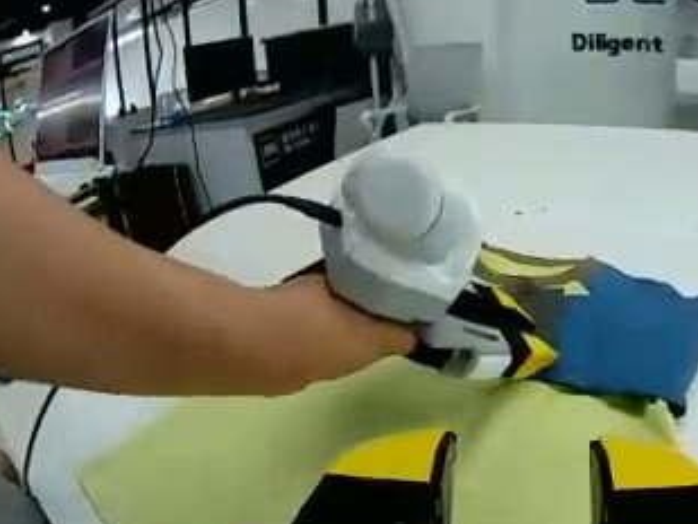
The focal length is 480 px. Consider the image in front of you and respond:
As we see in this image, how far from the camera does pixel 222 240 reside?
691mm

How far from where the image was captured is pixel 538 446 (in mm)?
254

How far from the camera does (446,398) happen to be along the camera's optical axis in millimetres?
314

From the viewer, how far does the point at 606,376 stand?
279 millimetres

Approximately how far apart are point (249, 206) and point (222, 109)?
6.852ft

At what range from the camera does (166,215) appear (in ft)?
8.650

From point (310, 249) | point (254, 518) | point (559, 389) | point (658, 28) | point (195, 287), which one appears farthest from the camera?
point (658, 28)

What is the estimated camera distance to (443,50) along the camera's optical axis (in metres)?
2.293

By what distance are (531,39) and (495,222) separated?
2.328m

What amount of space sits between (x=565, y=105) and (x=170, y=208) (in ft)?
7.706

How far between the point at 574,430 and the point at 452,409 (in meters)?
0.081

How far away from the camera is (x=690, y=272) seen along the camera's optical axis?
0.371 m

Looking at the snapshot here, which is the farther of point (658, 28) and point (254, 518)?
point (658, 28)

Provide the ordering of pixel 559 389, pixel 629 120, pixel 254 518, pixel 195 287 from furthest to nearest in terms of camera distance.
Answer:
pixel 629 120
pixel 559 389
pixel 254 518
pixel 195 287

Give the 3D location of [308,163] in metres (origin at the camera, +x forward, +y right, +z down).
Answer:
(2.555, -0.233, -0.518)

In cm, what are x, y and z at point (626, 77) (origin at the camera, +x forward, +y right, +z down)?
(214.5, 147.2, -102.2)

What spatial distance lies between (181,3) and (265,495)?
5664 millimetres

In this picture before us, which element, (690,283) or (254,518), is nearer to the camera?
(254,518)

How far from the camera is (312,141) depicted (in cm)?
255.4

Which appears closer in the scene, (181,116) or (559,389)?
(559,389)

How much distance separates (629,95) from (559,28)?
1.853ft

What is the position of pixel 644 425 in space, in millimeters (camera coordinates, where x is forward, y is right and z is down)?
(238, 171, 106)

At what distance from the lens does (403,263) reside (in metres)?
0.221
